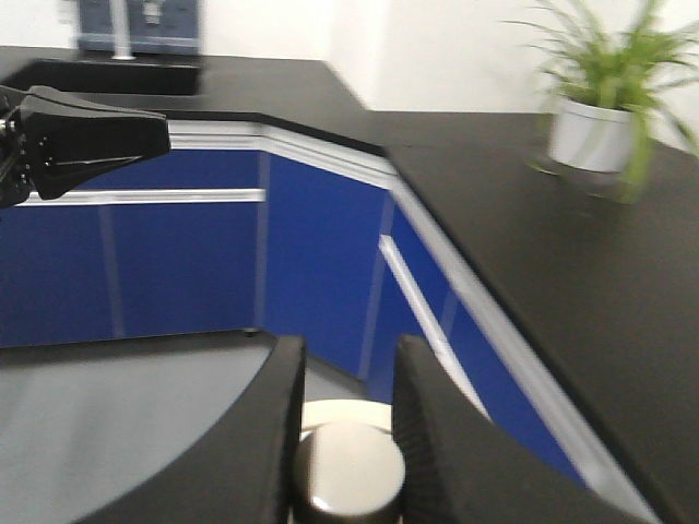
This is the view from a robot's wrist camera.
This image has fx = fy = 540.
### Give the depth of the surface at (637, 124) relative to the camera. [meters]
1.02 metres

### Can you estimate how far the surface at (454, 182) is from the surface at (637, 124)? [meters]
0.36 metres

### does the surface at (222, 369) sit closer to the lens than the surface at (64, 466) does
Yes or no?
no

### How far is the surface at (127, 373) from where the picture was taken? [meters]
1.68 metres

